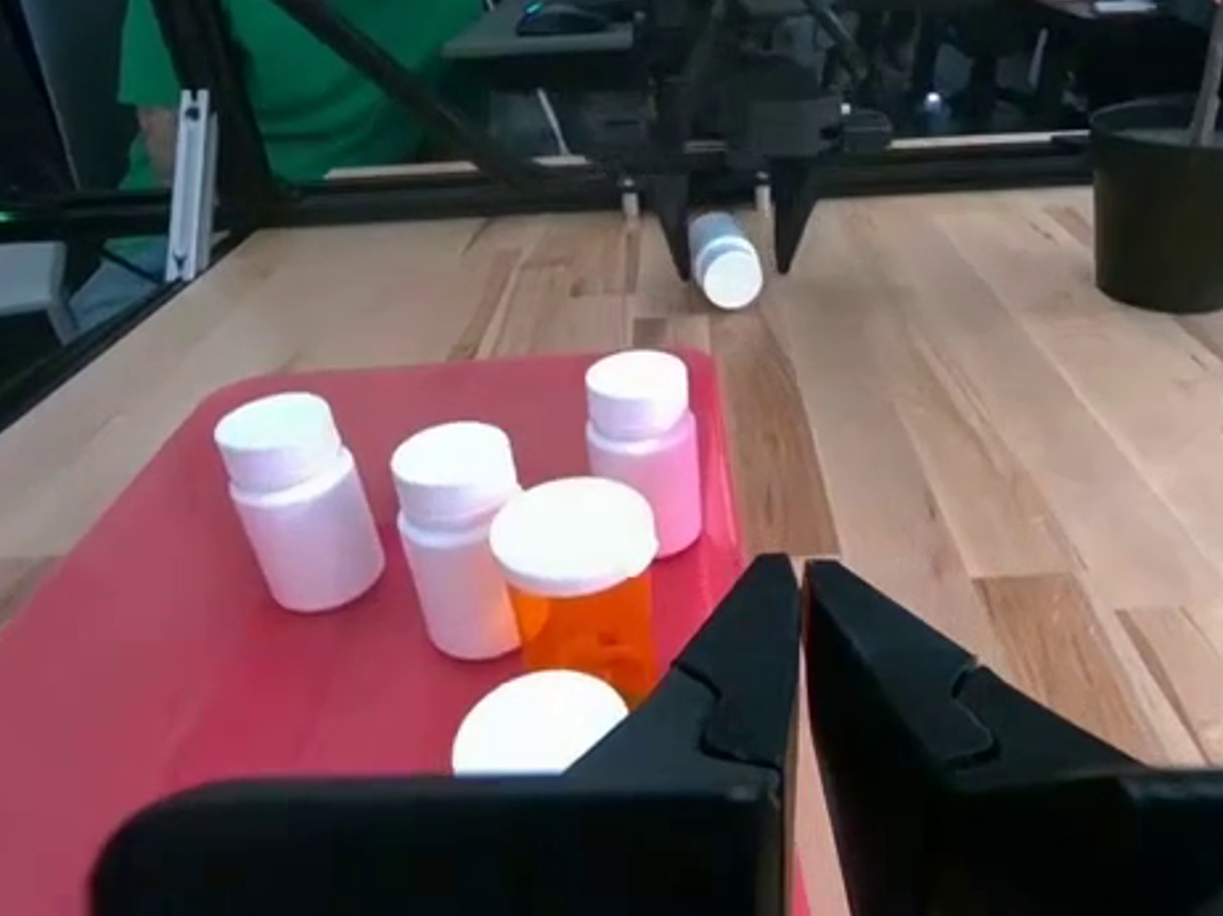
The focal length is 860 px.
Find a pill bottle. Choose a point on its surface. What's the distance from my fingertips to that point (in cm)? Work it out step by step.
Where the fingertips would meet: at (811, 593), depth ≈ 10.9 cm
Pill bottle: at (297, 493), depth ≈ 28.4 cm
Ahead = object depth - fingertip depth = 28.4 - 10.9 = 17.5 cm
Right of the fingertips ≈ -15.4 cm
Down from the fingertips ≈ -0.3 cm
Straight-line distance = sqrt(ahead^2 + right^2 + down^2) = sqrt(17.5^2 + (-15.4)^2 + (-0.3)^2) = 23.3 cm
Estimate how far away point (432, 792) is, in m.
0.034
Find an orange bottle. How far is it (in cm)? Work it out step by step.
Location: (573, 541)
Opposite edges: (505, 589), (648, 592)
Apparent size = sqrt((648 - 505)^2 + (592 - 589)^2) = 143 px
Physical size ≈ 3.9 cm
Distance from the camera = focal length * physical size / apparent size = 860 * 3.9 / 143 = 23.5 cm
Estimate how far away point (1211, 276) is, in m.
0.489
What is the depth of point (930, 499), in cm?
36.0
